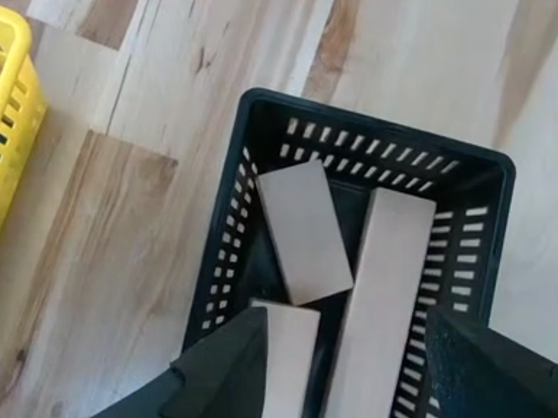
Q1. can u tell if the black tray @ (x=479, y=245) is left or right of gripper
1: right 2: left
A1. 1

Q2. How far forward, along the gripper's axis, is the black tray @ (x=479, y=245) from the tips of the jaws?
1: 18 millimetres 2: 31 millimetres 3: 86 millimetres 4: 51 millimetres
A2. 3

